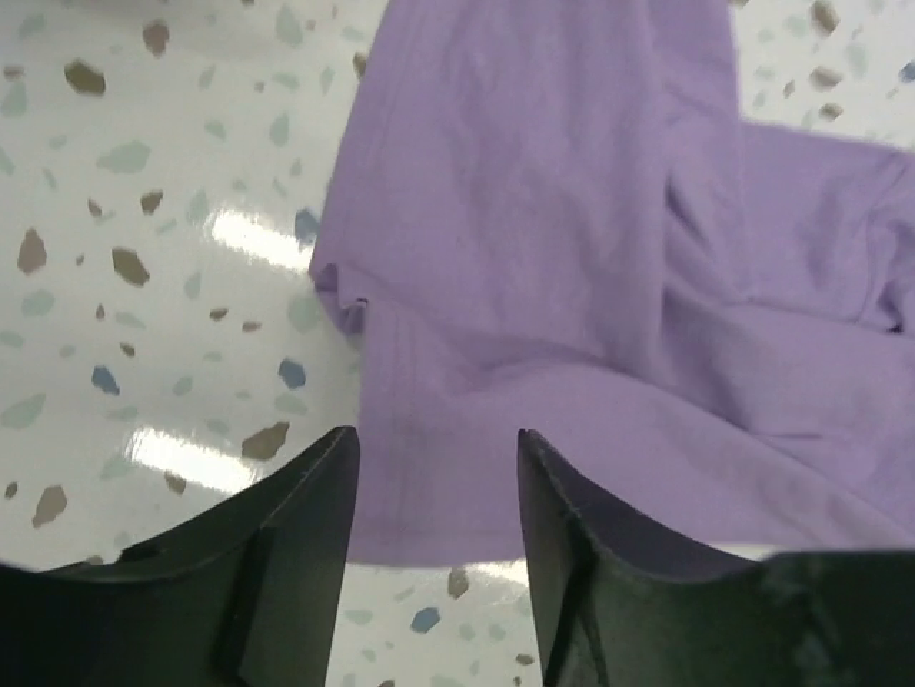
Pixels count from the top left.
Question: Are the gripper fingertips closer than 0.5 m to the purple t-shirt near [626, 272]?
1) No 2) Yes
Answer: 2

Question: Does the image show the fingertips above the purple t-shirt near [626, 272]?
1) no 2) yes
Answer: 1

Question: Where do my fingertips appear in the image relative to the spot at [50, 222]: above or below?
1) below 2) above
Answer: 1

